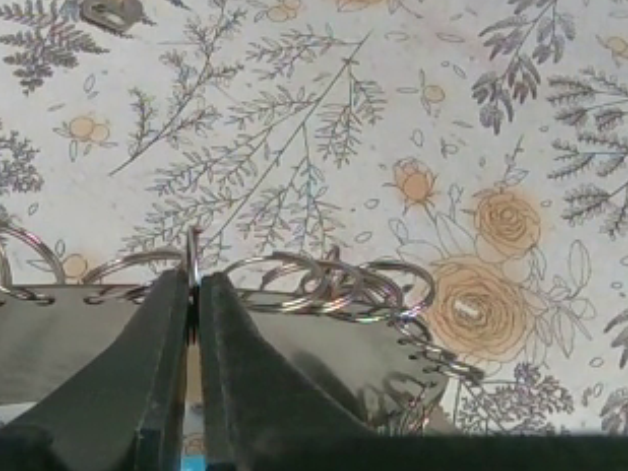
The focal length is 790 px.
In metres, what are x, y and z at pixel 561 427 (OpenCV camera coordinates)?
(0.083, 0.065, 0.285)

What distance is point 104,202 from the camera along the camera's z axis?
0.29 meters

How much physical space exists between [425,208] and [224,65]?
0.334 ft

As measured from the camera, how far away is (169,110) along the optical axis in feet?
1.03

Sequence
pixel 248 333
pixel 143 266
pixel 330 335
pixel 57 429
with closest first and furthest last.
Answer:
pixel 57 429
pixel 248 333
pixel 330 335
pixel 143 266

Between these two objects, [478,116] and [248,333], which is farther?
[478,116]

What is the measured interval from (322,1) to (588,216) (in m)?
0.15

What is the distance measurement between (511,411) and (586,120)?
0.14 m

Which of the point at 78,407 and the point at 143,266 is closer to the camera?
the point at 78,407

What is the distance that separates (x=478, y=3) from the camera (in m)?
0.38

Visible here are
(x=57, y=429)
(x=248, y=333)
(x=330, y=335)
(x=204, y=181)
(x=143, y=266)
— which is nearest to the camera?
(x=57, y=429)

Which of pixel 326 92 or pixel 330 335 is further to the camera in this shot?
pixel 326 92

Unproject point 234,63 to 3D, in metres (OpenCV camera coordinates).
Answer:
(-0.034, -0.073, 0.331)

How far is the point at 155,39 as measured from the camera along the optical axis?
0.33 meters

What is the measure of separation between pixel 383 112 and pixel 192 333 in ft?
0.72

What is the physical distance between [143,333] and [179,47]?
9.52 inches

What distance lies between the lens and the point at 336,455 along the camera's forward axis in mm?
35

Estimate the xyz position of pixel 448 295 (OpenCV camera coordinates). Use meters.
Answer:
(0.048, 0.022, 0.301)

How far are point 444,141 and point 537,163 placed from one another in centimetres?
3.9

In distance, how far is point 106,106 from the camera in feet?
1.01

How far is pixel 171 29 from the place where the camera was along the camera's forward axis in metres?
0.33

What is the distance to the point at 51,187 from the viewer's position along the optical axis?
287 mm

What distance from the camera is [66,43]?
0.32 meters
